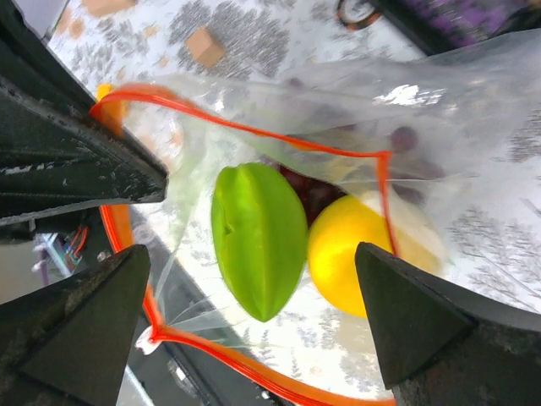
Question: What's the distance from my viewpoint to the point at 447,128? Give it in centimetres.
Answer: 28.1

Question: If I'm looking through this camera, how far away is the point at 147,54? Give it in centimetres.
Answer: 42.1

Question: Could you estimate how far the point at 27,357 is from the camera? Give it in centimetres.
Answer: 6.9

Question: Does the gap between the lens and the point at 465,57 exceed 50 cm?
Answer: no

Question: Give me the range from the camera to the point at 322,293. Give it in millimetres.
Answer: 220

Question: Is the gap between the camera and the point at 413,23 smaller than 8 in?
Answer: no

